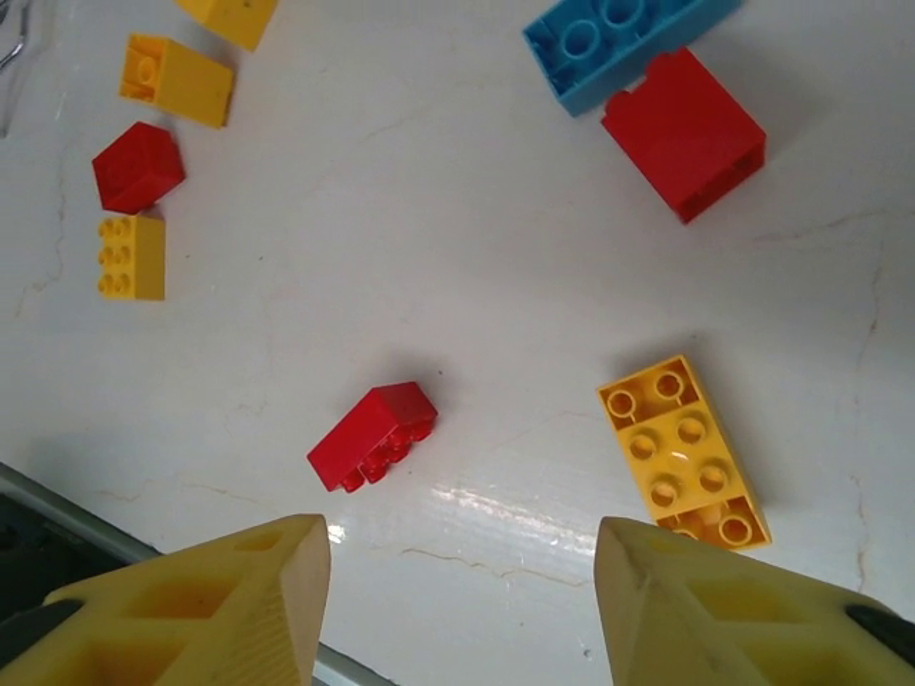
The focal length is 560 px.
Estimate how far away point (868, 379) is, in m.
0.172
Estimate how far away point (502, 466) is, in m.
0.232
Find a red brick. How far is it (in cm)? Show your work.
Location: (375, 436)
Opposite edges: (323, 482), (423, 391)
Size in the image = √((423 - 323)² + (482 - 391)²) = 135 px
Real size ≈ 5.6 cm
Distance = focal length · real size / size in the image = 560 · 5.6 / 135 = 23.2 cm
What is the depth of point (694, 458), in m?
0.179
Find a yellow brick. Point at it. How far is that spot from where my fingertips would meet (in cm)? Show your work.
Where the fingertips would meet: at (462, 543), depth ≈ 9.4 cm
Yellow brick: at (684, 453), depth ≈ 18.0 cm
Ahead = object depth - fingertip depth = 18.0 - 9.4 = 8.6 cm
Right of the fingertips ≈ 7.2 cm
Down from the fingertips ≈ 0.2 cm
Distance = √(ahead² + right² + down²) = √(8.6² + 7.2² + 0.2²) = 11.2 cm
